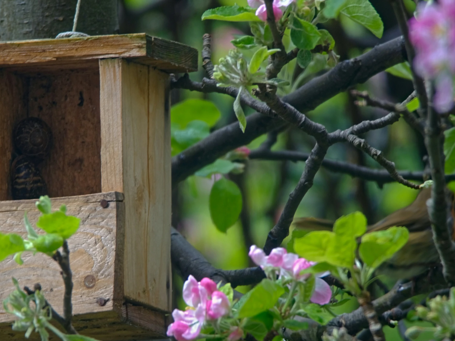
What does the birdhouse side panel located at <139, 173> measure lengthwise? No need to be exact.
0.19 meters
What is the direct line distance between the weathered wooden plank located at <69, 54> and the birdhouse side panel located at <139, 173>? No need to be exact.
0.11 meters
